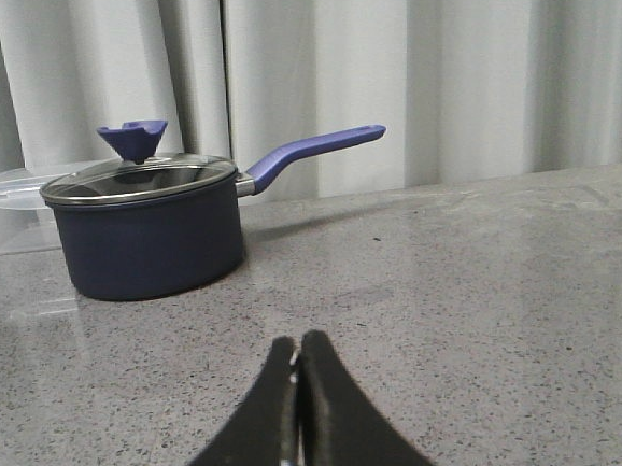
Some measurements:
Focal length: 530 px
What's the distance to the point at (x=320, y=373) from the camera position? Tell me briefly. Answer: The estimated depth of the point at (x=320, y=373) from the camera is 9 cm.
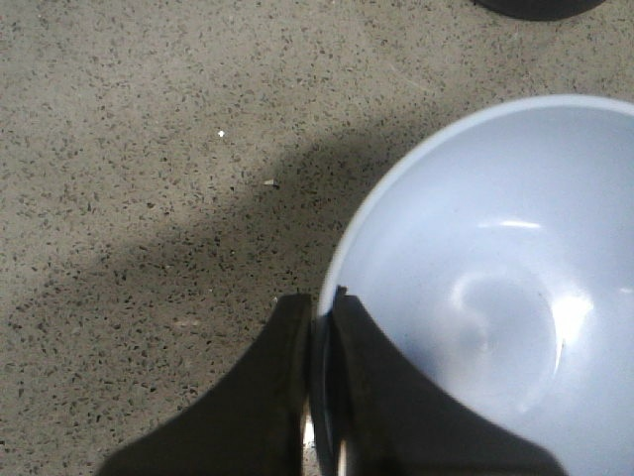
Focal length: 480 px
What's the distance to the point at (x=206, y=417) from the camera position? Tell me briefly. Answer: The estimated depth of the point at (x=206, y=417) from the camera is 7 cm.
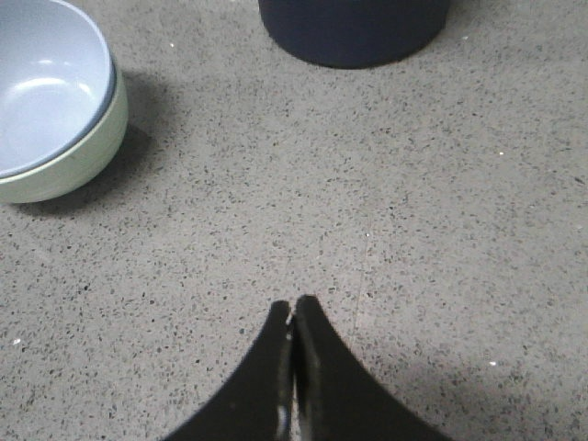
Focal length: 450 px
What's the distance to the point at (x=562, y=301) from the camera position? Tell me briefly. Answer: The estimated depth of the point at (x=562, y=301) from the camera is 25 cm.
